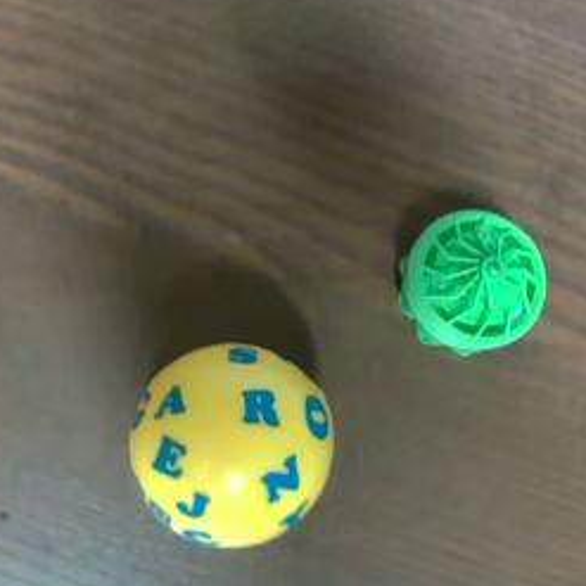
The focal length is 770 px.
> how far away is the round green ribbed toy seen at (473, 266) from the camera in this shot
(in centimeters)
Roughly 27.7 cm from the viewpoint.
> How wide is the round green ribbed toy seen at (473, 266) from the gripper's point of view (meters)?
roughly 0.053 m
